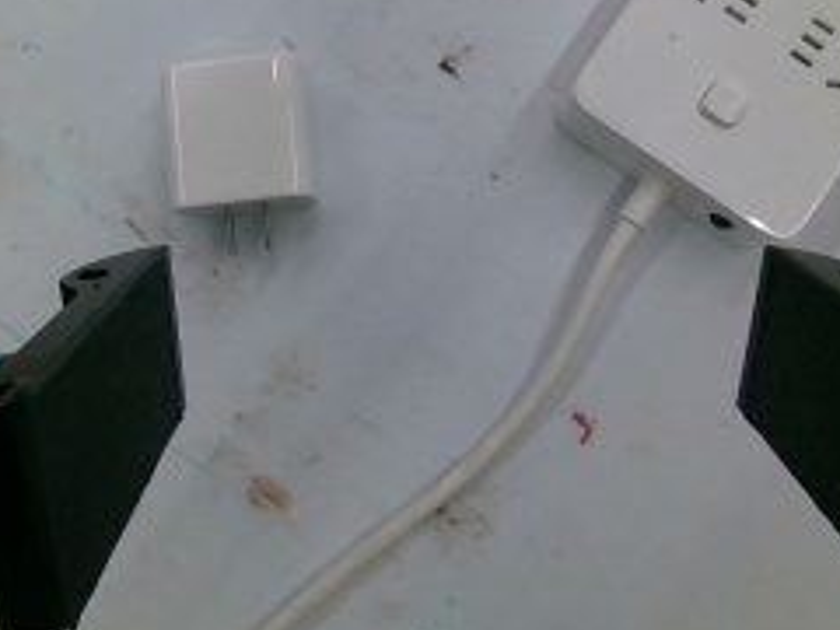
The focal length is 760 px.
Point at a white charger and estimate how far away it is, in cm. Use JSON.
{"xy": [239, 103], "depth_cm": 25.6}
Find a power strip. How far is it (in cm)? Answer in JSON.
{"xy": [743, 75], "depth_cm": 24.1}
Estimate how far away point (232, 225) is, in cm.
27.2
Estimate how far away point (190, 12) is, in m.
0.28
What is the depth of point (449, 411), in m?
0.27
